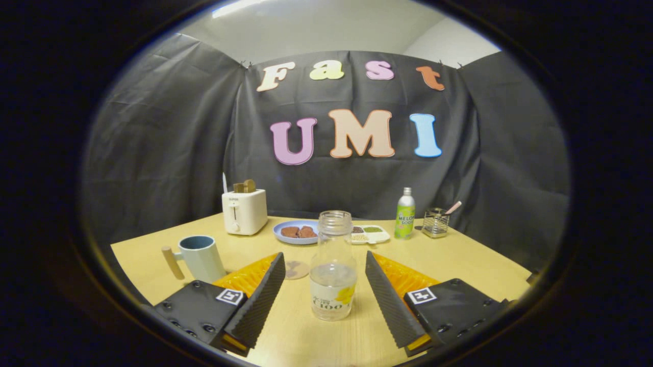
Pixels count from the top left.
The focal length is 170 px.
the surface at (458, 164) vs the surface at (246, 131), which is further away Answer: The surface at (246, 131).
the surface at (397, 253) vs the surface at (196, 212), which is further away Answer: The surface at (196, 212).
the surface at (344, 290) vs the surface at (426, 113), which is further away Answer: The surface at (426, 113).
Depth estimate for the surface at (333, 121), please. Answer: Around 876 mm.
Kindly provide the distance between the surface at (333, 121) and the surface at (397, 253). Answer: Around 820 mm.
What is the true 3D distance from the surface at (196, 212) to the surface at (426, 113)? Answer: Around 1619 mm.
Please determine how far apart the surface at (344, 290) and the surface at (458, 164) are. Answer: Around 925 mm.
